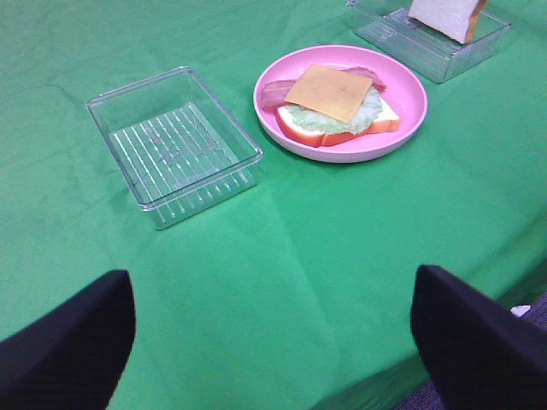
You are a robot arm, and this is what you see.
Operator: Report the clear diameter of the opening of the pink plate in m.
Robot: 0.20
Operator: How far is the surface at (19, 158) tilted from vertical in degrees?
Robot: 90
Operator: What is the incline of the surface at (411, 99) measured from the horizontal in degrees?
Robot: 48
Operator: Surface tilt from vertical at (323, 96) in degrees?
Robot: 86
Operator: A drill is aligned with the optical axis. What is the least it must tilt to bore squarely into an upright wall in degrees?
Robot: 52
